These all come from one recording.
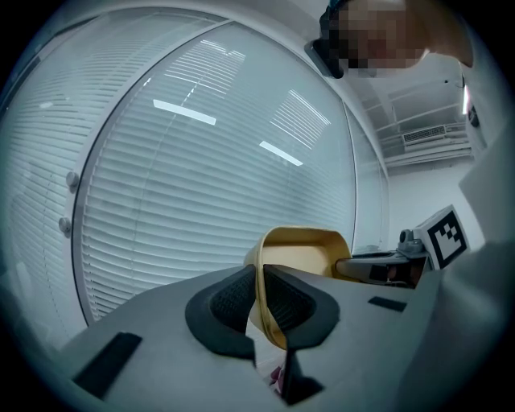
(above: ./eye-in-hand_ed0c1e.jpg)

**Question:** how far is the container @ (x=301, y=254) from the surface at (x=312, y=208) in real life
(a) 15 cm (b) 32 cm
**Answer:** (b) 32 cm

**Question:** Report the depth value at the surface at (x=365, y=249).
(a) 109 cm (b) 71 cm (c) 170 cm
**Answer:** (b) 71 cm

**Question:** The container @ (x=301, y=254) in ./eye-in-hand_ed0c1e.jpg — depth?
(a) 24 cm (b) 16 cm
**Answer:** (b) 16 cm

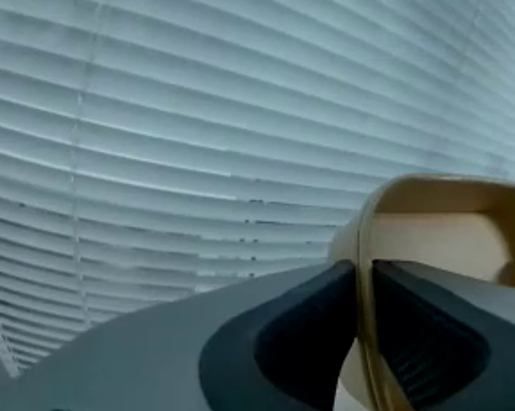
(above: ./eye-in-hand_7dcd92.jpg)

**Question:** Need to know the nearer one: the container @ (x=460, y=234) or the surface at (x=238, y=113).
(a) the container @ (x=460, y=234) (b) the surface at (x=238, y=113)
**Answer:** (a) the container @ (x=460, y=234)

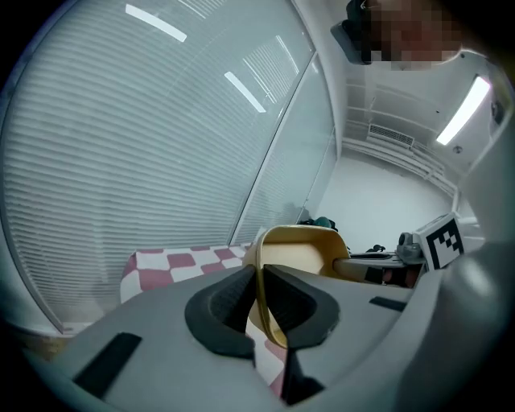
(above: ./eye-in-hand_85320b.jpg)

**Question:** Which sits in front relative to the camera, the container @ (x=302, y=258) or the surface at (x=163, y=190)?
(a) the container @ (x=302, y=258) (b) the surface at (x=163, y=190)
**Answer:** (a) the container @ (x=302, y=258)

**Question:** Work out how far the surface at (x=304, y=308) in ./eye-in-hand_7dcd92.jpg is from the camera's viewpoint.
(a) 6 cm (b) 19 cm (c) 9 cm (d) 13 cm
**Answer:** (c) 9 cm

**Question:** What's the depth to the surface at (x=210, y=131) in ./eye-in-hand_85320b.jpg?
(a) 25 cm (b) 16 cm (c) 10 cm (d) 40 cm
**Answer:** (d) 40 cm

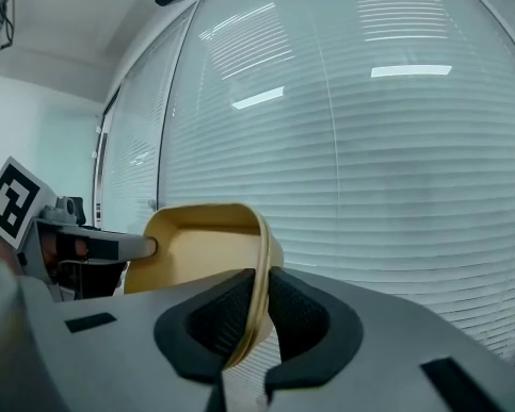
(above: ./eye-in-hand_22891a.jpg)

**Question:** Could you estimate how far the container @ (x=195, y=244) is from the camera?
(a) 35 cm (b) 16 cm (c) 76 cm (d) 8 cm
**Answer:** (b) 16 cm

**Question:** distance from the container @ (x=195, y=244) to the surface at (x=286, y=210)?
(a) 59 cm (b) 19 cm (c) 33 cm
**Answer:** (b) 19 cm

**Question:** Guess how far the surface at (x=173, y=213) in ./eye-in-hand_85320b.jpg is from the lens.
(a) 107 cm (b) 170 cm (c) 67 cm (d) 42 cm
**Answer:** (d) 42 cm

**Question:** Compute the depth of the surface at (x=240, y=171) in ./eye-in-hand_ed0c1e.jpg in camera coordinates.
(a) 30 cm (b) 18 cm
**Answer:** (a) 30 cm

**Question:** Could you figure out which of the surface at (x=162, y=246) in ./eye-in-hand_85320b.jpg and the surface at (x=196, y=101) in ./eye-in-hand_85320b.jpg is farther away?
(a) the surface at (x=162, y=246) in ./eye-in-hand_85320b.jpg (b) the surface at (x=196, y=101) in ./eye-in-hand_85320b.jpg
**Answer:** (a) the surface at (x=162, y=246) in ./eye-in-hand_85320b.jpg

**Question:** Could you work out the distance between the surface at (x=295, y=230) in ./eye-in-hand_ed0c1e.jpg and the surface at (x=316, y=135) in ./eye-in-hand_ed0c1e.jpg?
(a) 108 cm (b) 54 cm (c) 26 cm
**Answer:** (b) 54 cm

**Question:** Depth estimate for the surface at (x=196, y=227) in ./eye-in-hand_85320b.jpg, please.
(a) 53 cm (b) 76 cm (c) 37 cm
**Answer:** (a) 53 cm

